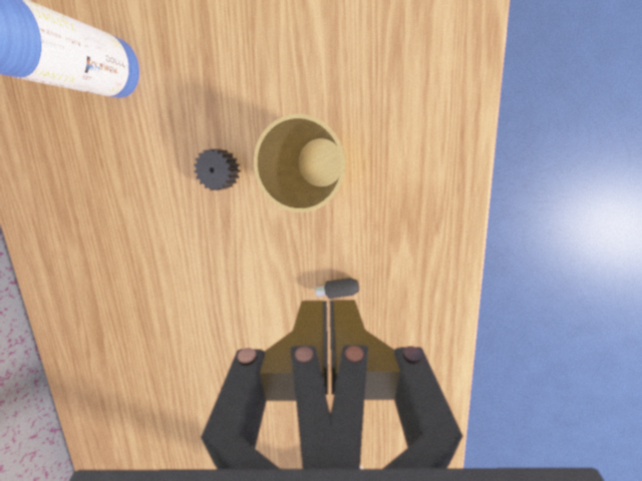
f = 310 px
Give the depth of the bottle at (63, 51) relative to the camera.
~26.2 centimetres
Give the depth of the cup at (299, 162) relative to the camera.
~31.5 centimetres
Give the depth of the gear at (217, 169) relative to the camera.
~32.0 centimetres
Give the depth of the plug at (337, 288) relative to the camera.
~32.4 centimetres
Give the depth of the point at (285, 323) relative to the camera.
~37.3 centimetres
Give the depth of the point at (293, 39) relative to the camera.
~29.1 centimetres
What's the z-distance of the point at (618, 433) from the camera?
~108.1 centimetres
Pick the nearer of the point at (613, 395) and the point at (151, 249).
the point at (151, 249)
